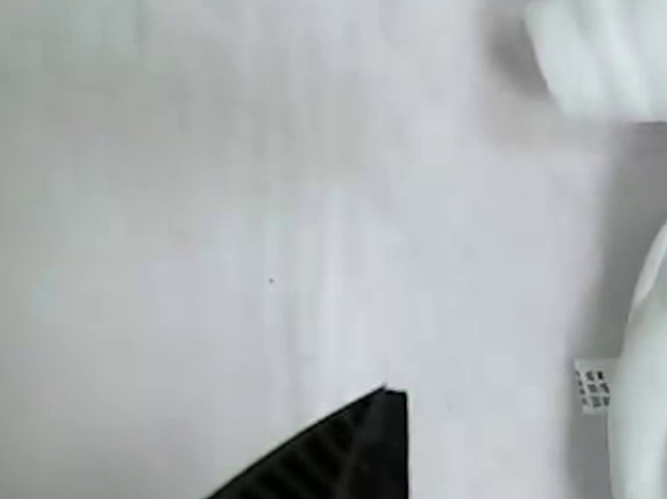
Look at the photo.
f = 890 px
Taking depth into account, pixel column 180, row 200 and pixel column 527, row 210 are 0.08 m apart.
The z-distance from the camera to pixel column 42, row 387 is 0.23 m.
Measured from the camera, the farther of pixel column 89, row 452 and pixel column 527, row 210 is pixel column 89, row 452.
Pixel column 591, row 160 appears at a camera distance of 0.20 m.
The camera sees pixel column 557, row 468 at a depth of 0.21 m.
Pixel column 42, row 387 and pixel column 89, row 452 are 0.02 m apart.
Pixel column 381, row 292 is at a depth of 0.21 m.
